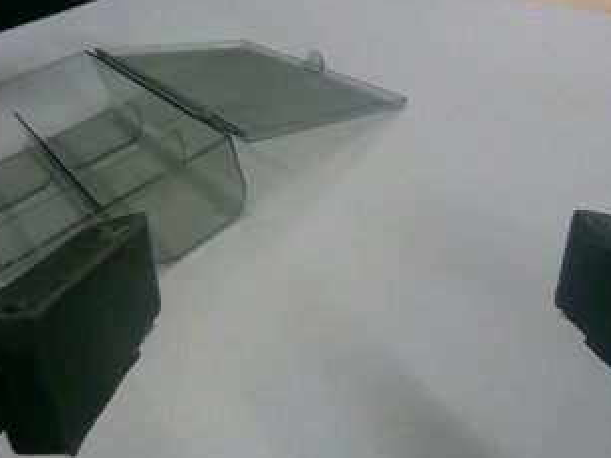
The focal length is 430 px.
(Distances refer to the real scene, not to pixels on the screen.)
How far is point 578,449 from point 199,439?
120 mm

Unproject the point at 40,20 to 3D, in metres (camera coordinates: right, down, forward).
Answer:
(-0.308, -0.243, 0.516)

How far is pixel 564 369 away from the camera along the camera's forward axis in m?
0.143

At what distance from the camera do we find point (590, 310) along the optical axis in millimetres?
76

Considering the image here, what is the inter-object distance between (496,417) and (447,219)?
92mm

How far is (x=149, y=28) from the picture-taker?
44.9 centimetres

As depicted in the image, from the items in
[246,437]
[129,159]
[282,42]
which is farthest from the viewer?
[282,42]

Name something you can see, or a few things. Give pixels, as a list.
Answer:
- box [76,163]

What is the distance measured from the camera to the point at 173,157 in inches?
10.61

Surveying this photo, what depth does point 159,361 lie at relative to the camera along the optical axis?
170mm

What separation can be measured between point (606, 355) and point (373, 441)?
84 millimetres

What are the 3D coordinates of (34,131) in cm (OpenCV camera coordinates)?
(-18.5, -6.7, 30.3)

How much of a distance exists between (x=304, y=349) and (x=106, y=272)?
10.4 cm

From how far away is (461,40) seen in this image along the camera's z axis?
33.0 cm

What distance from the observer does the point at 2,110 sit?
0.934 feet

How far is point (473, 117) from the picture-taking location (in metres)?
0.255

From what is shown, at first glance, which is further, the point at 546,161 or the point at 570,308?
the point at 546,161

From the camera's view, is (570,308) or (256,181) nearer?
(570,308)
